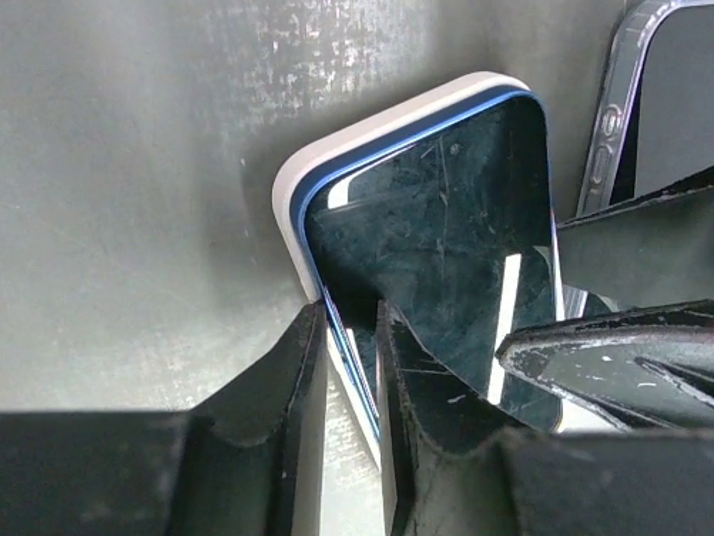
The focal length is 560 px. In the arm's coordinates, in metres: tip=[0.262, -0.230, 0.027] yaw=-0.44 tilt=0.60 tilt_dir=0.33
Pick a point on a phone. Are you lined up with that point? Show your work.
Phone: at (700, 59)
Going straight down, the gripper lands at: (351, 317)
Offset right in the picture ≈ 0.121 m
Offset up in the picture ≈ 0.058 m
Picture right, in the arm's axes = (cos(yaw), sin(yaw)) = (cos(-0.44), sin(-0.44)) = (0.905, -0.426)
Picture up, in the arm's axes = (-sin(yaw), cos(yaw)) = (0.426, 0.905)
Move = offset right · picture right + offset up · picture up = 0.121 · (0.905, -0.426) + 0.058 · (0.426, 0.905) = (0.134, 0.001) m
Target = tip + move = (0.262, -0.230) + (0.134, 0.001) = (0.396, -0.229) m
Length of the move = √(0.134² + 0.001²) = 0.134 m
Lined up (within 0.02 m)? 0.134 ≥ 0.02, so no
